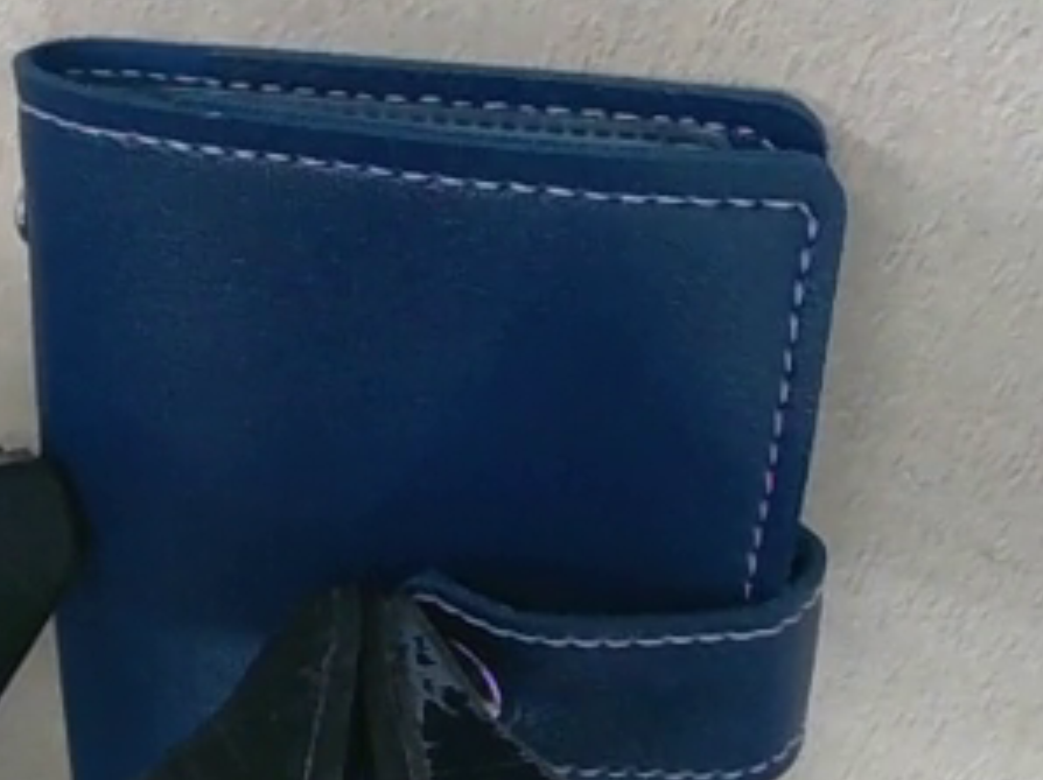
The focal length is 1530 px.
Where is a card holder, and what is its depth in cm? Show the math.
Location: (435, 288)
Edge pixels: (42, 428), (799, 488)
Size in the image = sqrt((799 - 42)^2 + (488 - 428)^2) = 759 px
Actual size ≈ 7.4 cm
Distance from the camera = focal length * actual size / size in the image = 1530 * 7.4 / 759 = 14.9 cm
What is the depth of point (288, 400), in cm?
14.4
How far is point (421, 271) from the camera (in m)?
0.137
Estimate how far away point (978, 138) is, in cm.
13.2
